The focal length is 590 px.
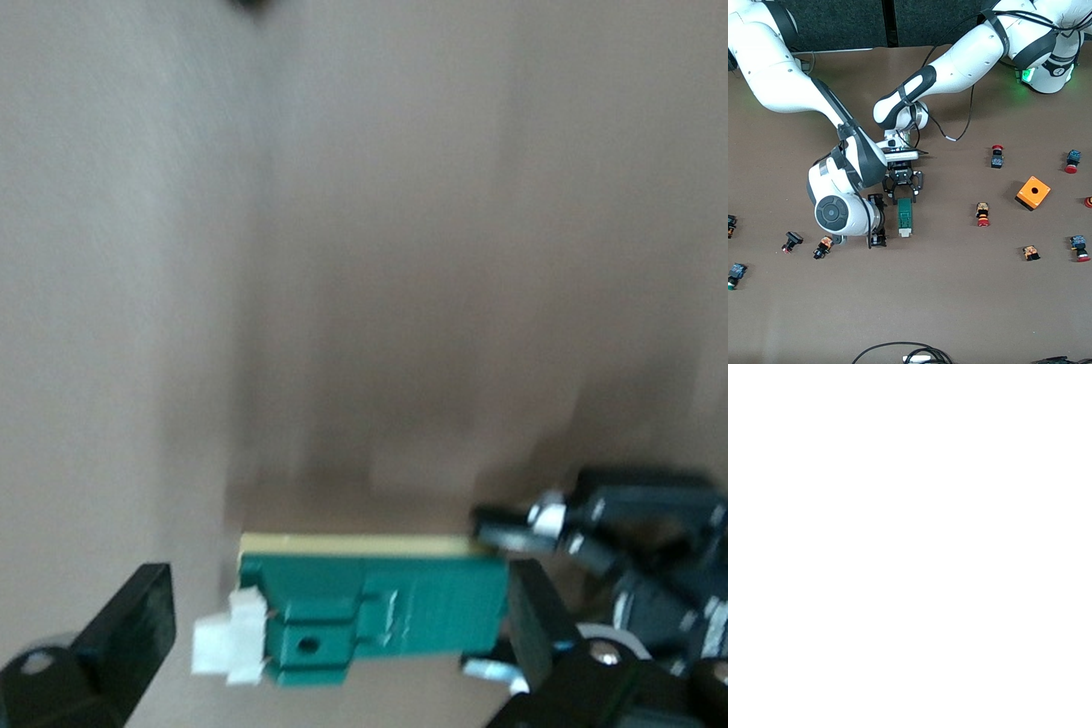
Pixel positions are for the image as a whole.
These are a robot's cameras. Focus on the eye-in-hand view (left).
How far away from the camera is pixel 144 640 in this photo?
132mm

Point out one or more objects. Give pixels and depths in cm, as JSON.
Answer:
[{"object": "load switch", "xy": [377, 608], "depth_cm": 25.1}]

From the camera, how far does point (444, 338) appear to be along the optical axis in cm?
25.8

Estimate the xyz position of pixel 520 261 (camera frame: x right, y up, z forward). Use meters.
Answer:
(0.069, 0.045, 0.255)

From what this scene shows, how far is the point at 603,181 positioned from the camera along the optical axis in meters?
0.251

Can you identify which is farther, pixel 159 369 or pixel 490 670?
pixel 490 670

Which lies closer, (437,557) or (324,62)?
(324,62)

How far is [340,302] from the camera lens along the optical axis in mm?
247

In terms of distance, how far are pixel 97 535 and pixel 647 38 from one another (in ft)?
1.033

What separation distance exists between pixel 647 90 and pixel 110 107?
0.710 feet

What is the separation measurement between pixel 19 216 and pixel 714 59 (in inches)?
11.41

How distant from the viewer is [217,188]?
0.229 metres

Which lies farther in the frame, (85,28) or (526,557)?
(526,557)

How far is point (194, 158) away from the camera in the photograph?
0.738ft

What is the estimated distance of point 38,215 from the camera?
22.2 cm

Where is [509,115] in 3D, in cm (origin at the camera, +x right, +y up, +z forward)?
(5.9, 10.2, 23.8)

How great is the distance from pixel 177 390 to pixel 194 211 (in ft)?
0.240

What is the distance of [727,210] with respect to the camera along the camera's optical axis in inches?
10.35
